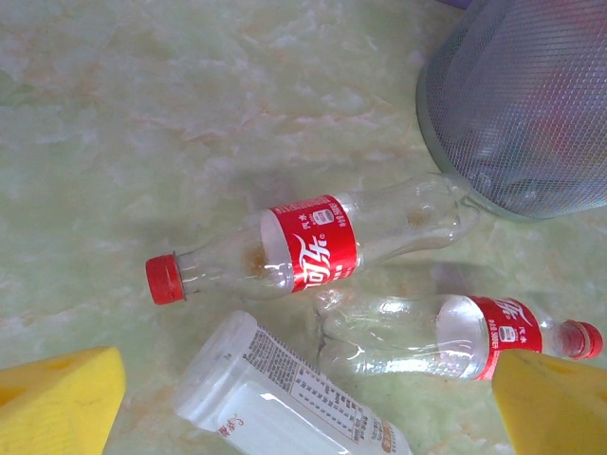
farther from camera (the point at (115, 292) vs the point at (404, 305)): the point at (404, 305)
more remote of the point at (606, 119) and the point at (215, 132): the point at (215, 132)
the point at (481, 82) / the point at (606, 119) distance: 0.094m
point-to-point distance the point at (284, 232)–the point at (215, 132): 0.120m
range to the point at (10, 101): 0.261m
the point at (481, 82) distance from viewpoint: 0.288m
the point at (284, 232) depth value: 0.231m
